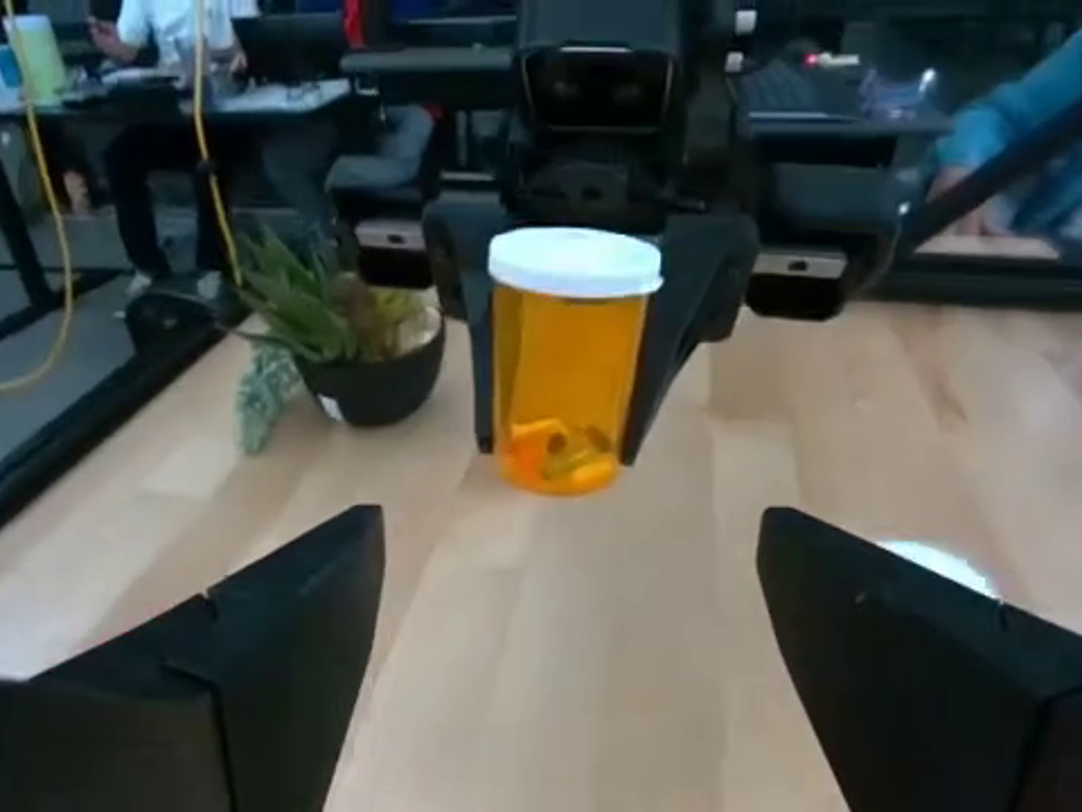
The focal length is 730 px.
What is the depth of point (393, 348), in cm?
43.7
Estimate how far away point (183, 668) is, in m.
0.06
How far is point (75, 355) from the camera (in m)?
2.32
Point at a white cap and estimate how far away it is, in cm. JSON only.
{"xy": [578, 262], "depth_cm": 17.8}
